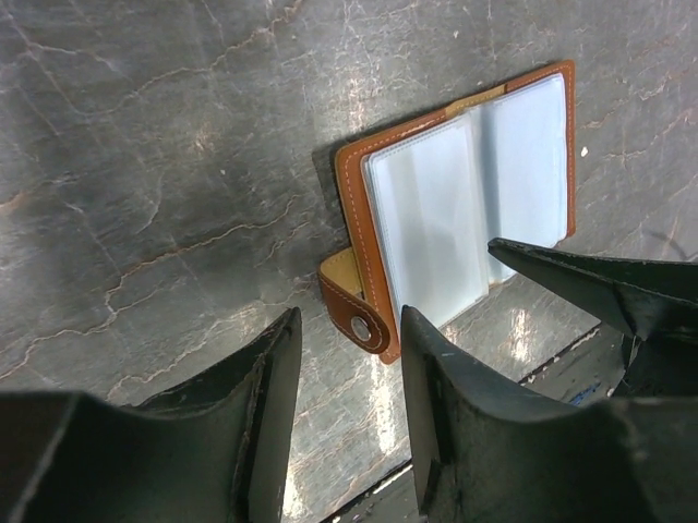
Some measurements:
1. the spot at (x=334, y=317) further from lens than the spot at (x=163, y=192)
Write 1 for yes and 0 for no.
1
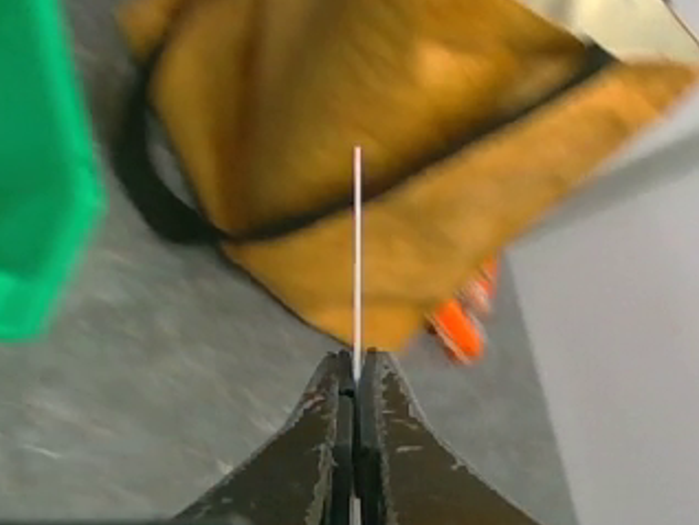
2. the spot at (x=598, y=367) further from lens than the spot at (x=71, y=359)
Write 1 for yes and 0 for no.
1
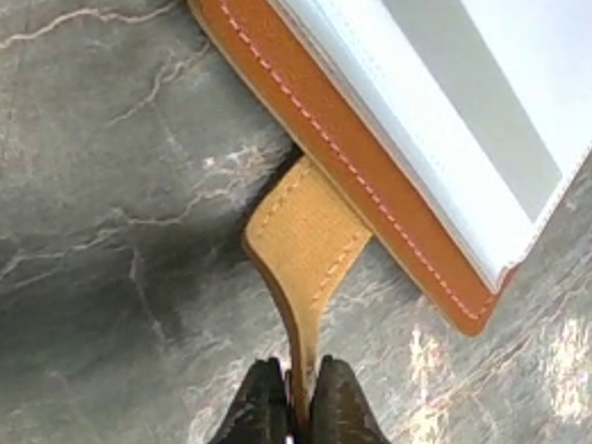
3. the spot at (x=260, y=92) further from lens than the spot at (x=465, y=269)
Write 1 for yes and 0 for no.
0
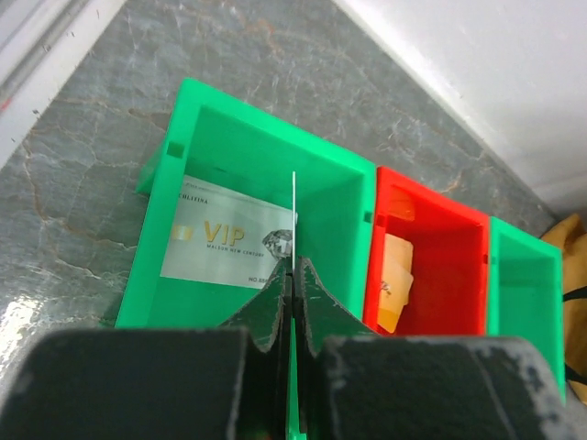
4. the spot at (x=486, y=61) further from lens than the spot at (x=149, y=297)
Write 1 for yes and 0 for no.
1
